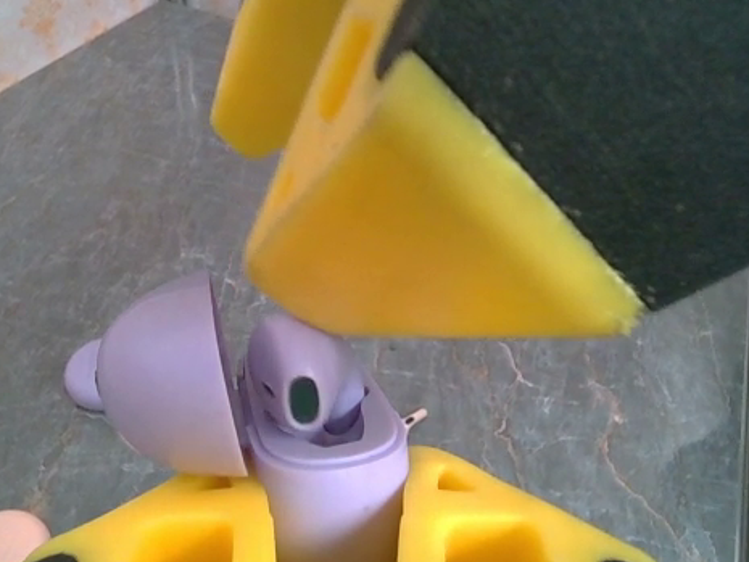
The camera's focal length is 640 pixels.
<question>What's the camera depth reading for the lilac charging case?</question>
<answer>Looks like 7.2 cm.</answer>
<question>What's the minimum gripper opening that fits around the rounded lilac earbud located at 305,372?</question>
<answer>1.6 cm or so.</answer>
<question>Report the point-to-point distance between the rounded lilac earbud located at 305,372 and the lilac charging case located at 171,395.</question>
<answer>It's about 1.6 cm.</answer>
